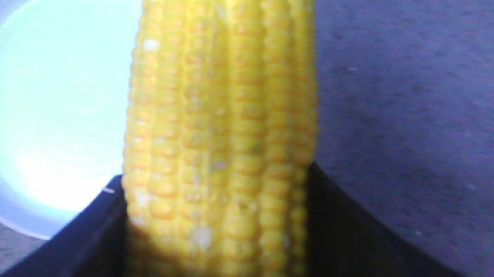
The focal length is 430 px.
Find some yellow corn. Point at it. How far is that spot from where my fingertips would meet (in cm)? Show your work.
Where the fingertips would meet: at (221, 205), depth ~ 11.7 cm
Yellow corn: at (226, 88), depth ~ 8.6 cm
Ahead = object depth - fingertip depth = 8.6 - 11.7 = -3.1 cm
Right of the fingertips ~ 0.0 cm
Down from the fingertips ~ -3.2 cm
Total distance = sqrt(ahead**2 + right**2 + down**2) = sqrt((-3.1)**2 + 0.0**2 + (-3.2)**2) = 4.5 cm
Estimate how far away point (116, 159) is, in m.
0.282
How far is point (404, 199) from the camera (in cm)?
26.4
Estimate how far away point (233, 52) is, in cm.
8.8
